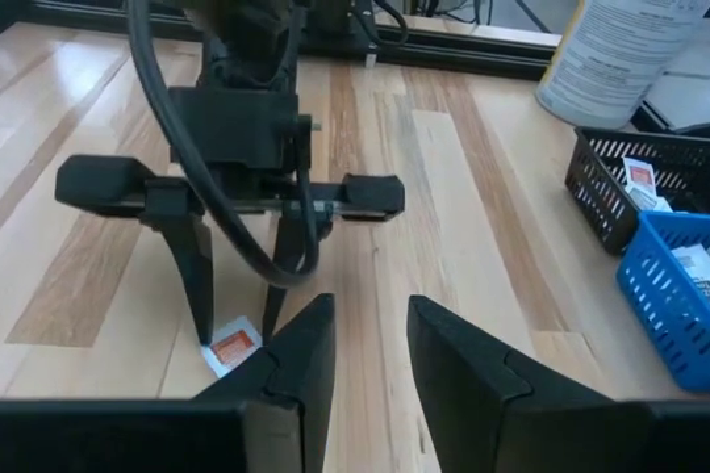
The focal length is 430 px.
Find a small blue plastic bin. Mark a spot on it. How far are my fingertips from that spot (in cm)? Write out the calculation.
Where the fingertips would meet: pixel (373, 310), depth ≈ 10.9 cm
Small blue plastic bin: pixel (706, 359), depth ≈ 23.6 cm
Forward = object depth − fingertip depth = 23.6 − 10.9 = 12.7 cm
Right of the fingertips ≈ 19.9 cm
Down from the fingertips ≈ 4.9 cm
Straight-line distance = √(forward² + right² + down²) = √(12.7² + 19.9² + 4.9²) = 24.1 cm
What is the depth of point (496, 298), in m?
0.292
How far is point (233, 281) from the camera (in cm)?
27.7
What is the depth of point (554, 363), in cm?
26.3
